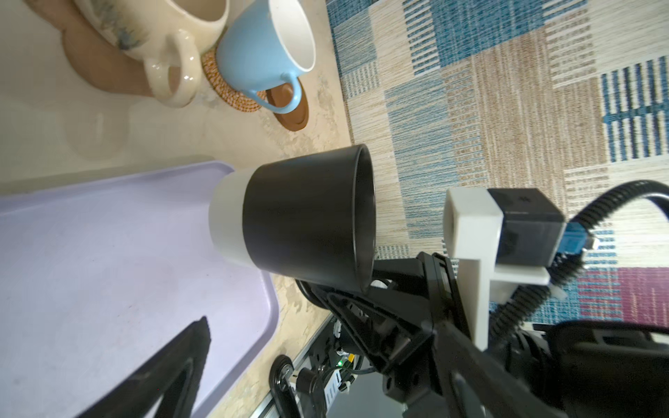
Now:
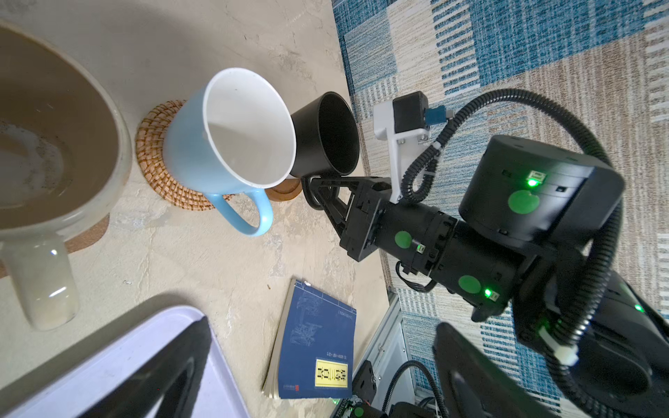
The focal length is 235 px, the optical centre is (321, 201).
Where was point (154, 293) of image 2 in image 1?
[206, 153]
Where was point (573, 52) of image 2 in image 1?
[502, 40]
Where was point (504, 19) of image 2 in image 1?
[455, 17]
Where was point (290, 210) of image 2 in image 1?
[296, 140]
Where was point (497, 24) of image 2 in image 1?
[450, 20]
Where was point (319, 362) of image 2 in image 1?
hidden
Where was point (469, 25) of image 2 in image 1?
[431, 21]
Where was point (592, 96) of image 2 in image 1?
[516, 72]
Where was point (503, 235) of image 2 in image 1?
moved
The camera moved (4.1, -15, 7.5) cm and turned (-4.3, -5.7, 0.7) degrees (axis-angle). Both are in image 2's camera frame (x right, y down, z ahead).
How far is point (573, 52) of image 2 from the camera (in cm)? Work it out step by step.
Match in image 1: (502, 40)
Lens distortion: small, but non-square pixels can throw off triangulation
Depth by eye ≈ 36.6 cm
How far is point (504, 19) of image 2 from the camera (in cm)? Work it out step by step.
Match in image 1: (455, 17)
Lens distortion: small, but non-square pixels can throw off triangulation
Depth by eye ≈ 40.5 cm
